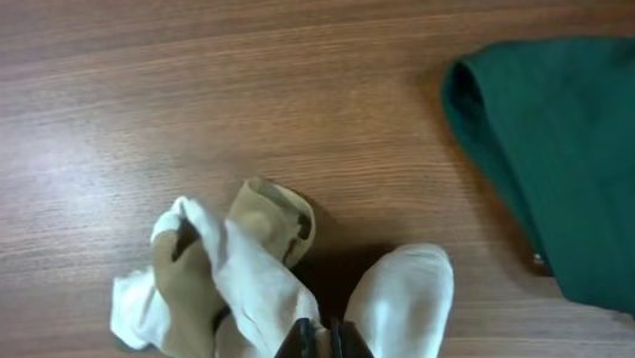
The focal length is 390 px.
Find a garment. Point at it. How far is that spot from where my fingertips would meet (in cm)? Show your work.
Where the fingertips would meet: pixel (329, 337), depth: about 9.5 cm
Garment: pixel (583, 114), depth: about 23.8 cm
Ahead = object depth - fingertip depth = 23.8 - 9.5 = 14.3 cm
Right of the fingertips: about 15.5 cm
Down from the fingertips: about -8.3 cm
Distance = sqrt(ahead^2 + right^2 + down^2) = sqrt(14.3^2 + 15.5^2 + (-8.3)^2) = 22.7 cm
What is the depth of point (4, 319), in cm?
30.2
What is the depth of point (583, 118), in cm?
23.8
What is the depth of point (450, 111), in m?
0.275
